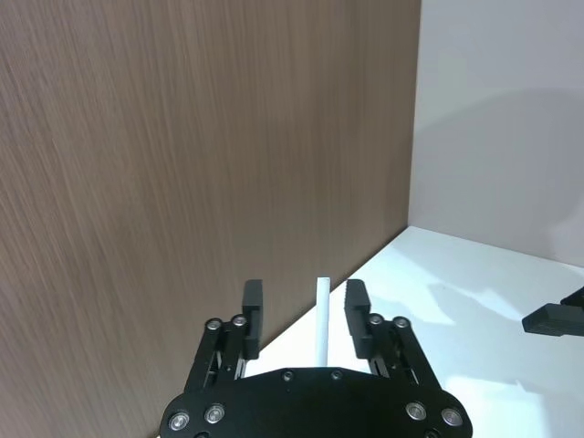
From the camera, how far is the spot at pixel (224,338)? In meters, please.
approx. 0.145 m
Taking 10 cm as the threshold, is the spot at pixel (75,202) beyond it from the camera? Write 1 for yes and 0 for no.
1
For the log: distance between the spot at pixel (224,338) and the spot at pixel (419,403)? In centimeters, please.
approx. 7.6 cm
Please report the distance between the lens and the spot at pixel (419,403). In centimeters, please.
approx. 11.4 cm
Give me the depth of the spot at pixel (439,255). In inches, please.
approx. 24.6 in
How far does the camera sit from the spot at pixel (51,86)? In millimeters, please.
approx. 222 mm
